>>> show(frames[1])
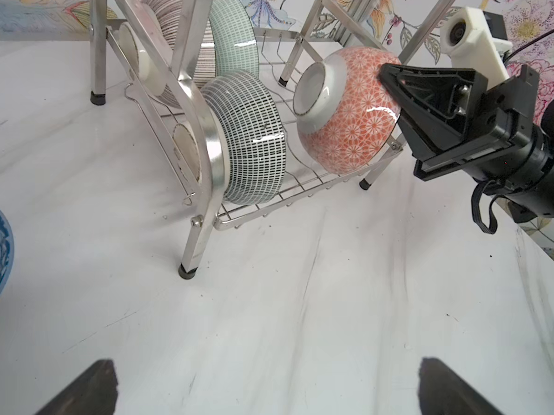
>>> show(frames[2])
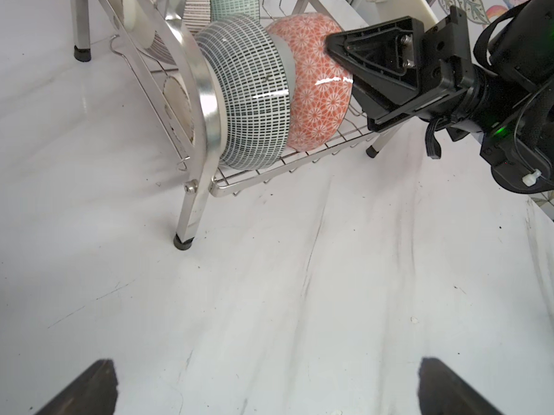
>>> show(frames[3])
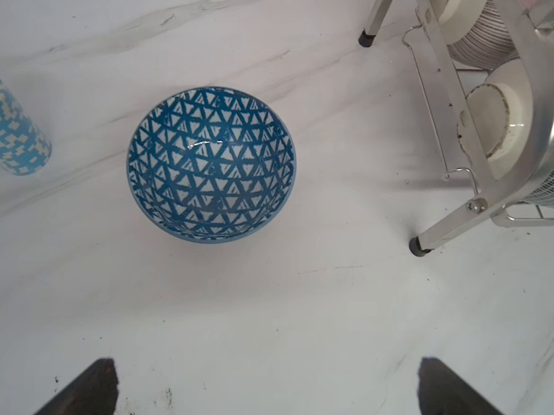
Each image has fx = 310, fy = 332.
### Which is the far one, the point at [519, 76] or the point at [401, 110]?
The point at [401, 110]

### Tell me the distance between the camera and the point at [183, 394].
About 8.4in

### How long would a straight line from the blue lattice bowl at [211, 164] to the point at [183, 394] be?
About 6.4in

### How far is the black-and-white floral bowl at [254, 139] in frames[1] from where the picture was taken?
About 9.1in

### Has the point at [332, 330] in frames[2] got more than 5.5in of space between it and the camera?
Yes

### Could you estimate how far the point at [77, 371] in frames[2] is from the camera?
About 8.0in

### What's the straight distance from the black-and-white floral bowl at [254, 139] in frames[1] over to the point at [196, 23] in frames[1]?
About 3.2in

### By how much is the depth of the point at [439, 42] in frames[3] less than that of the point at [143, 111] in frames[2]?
3.1in

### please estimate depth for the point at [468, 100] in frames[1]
About 9.8in

